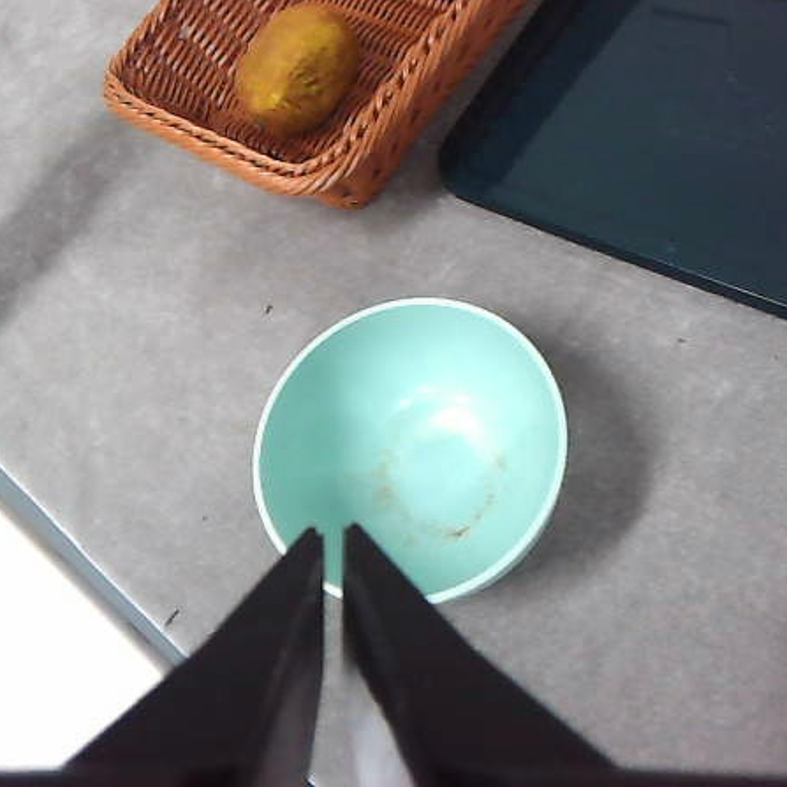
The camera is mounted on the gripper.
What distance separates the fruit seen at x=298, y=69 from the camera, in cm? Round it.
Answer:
41 cm
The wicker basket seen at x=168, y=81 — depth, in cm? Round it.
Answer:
47 cm
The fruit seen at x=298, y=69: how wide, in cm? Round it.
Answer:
6 cm
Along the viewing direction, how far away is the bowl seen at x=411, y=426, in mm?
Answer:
350 mm
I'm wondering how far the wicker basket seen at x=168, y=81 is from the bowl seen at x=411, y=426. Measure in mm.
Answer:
264 mm
